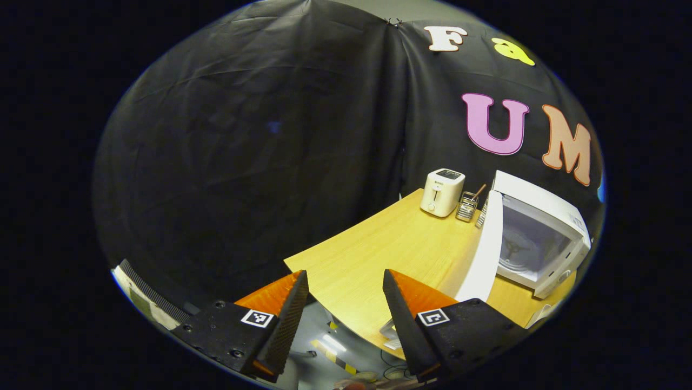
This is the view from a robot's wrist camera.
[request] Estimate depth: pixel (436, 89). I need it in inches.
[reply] ~23.1 in
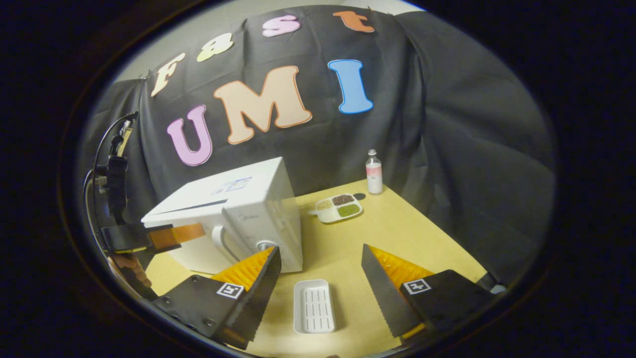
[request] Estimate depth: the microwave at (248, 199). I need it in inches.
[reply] ~9.4 in
